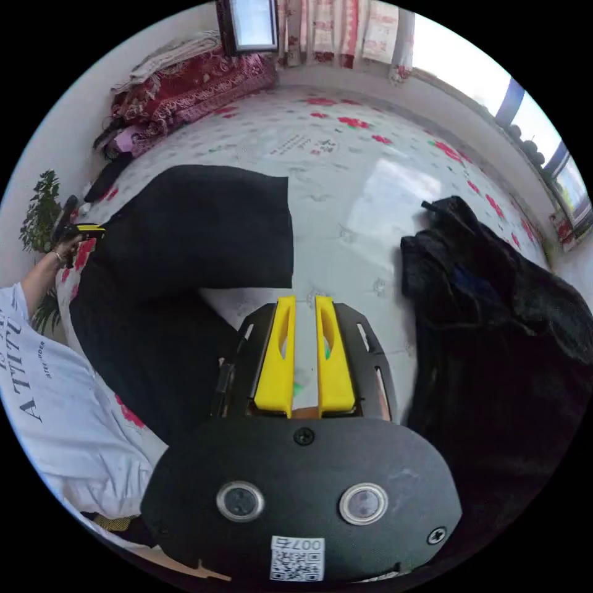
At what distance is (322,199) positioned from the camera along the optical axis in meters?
0.316

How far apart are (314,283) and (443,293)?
0.205 m

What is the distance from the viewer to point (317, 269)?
0.276 metres

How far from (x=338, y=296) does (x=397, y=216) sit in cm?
23.6

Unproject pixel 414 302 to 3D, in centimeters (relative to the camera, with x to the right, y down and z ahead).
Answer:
(19.2, -0.4, 24.7)

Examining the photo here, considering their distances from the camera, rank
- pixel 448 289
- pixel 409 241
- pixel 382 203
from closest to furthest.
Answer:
pixel 448 289 < pixel 409 241 < pixel 382 203

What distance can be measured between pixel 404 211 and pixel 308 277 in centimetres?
28.1

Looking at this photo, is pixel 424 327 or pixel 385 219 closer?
pixel 424 327

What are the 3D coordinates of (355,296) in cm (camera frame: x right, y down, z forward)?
(9.0, -1.4, 26.4)

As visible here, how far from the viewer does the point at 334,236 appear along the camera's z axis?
291 mm

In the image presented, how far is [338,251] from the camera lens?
28.4 centimetres

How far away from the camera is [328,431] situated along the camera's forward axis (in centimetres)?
4.5

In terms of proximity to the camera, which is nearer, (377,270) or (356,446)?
(356,446)

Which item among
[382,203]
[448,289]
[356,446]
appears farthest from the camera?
[382,203]

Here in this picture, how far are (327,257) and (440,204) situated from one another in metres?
0.319

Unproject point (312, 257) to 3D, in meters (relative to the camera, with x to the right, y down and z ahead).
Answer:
(0.024, -0.079, 0.281)

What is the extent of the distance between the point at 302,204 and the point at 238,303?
229mm

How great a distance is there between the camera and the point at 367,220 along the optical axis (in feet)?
0.992

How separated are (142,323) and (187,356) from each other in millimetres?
116

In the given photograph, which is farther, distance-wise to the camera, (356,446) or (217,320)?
(217,320)

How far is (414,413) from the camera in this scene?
0.209 m

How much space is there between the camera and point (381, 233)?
29.5 cm

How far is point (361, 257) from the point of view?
281 mm
